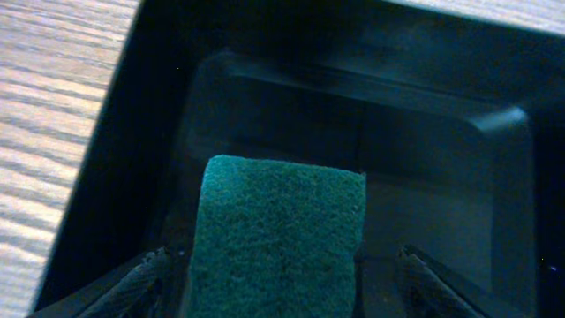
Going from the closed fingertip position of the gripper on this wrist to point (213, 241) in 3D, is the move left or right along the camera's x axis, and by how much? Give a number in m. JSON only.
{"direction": "left", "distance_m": 0.021}

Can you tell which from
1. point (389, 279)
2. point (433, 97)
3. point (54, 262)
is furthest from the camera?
point (433, 97)

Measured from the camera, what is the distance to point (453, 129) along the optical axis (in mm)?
141

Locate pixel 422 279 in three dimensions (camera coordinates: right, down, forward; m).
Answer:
(0.039, 0.034, 0.080)

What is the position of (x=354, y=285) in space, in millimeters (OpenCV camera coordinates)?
(21, 38, 87)

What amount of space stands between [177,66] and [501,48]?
13.5cm

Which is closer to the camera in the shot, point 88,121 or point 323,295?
point 323,295

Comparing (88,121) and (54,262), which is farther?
(88,121)

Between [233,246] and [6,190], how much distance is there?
0.111 metres

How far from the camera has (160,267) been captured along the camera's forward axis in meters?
0.090

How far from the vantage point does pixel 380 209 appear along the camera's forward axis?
129 mm

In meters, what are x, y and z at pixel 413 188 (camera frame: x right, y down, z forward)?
(0.060, 0.013, 0.133)

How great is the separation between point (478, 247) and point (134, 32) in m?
0.164

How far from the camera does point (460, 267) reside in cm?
12.5

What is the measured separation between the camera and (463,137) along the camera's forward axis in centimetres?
14.0

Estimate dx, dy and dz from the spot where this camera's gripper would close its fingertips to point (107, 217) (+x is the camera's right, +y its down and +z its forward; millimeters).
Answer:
(-60, -14, 2)

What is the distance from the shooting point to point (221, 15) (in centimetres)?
12.6

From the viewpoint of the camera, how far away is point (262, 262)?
87 mm

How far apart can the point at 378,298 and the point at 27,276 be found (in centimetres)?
14.4

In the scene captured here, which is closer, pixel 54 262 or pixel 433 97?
pixel 54 262

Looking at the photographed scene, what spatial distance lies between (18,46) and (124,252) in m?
0.117

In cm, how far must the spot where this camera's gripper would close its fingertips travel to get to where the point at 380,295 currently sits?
5.4

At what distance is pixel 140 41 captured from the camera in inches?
3.93

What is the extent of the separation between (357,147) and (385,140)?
15 millimetres

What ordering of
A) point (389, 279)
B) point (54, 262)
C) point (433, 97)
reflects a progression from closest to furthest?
point (54, 262)
point (389, 279)
point (433, 97)

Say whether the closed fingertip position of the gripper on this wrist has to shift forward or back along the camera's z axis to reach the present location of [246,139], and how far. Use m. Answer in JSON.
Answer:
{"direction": "forward", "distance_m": 0.038}

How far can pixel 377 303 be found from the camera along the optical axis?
120mm
